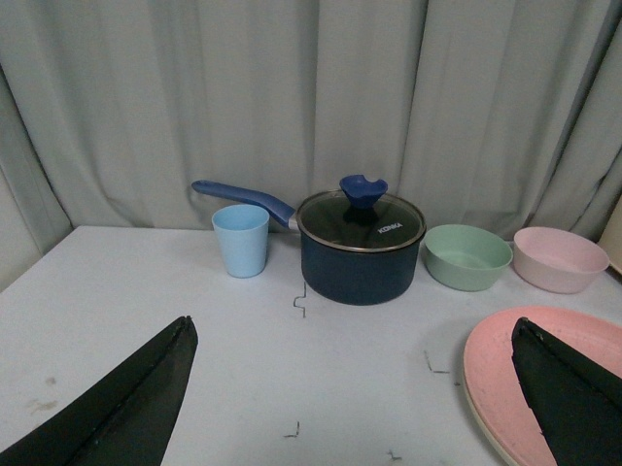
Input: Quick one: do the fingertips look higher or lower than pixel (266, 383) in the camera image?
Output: Higher.
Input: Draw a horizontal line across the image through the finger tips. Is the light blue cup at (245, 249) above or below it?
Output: Above.
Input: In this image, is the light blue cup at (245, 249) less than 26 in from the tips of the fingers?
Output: Yes.
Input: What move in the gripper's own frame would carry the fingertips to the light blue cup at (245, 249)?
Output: Left: 3.8 in; down: 8.0 in; forward: 14.3 in.
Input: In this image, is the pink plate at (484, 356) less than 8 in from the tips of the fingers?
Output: No.
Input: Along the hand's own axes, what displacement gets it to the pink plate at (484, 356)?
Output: Right: 6.9 in; down: 9.6 in; forward: 8.4 in.
